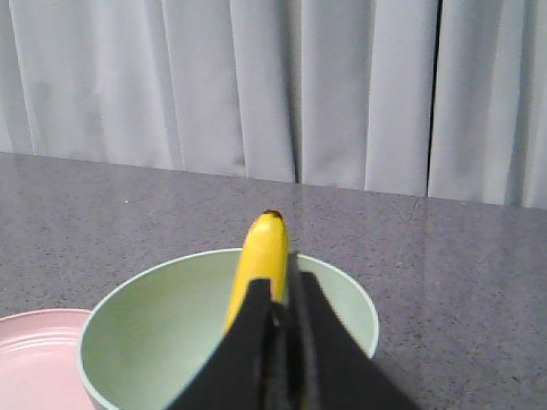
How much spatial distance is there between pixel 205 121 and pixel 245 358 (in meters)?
0.82

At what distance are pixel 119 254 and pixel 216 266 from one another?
25.2 centimetres

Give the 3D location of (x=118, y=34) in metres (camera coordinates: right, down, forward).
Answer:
(-0.249, -0.274, 0.884)

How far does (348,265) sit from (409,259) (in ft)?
0.23

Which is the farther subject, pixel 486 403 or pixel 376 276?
pixel 376 276

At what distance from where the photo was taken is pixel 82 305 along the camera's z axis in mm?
585

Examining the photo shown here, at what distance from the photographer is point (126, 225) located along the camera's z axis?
2.472 feet

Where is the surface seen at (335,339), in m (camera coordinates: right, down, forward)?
(0.010, 0.021, 0.088)

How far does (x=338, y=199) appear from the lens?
80.8cm

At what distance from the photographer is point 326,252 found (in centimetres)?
67.0

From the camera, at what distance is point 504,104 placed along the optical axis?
72.4 centimetres

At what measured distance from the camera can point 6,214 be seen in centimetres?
80.2

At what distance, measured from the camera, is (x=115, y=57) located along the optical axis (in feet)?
2.96

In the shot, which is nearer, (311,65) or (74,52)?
(311,65)

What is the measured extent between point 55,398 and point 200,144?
0.52 meters

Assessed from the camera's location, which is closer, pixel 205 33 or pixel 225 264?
pixel 225 264

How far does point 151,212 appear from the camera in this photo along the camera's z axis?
0.79 m

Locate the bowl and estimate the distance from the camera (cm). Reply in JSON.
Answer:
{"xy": [141, 331], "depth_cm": 43.4}
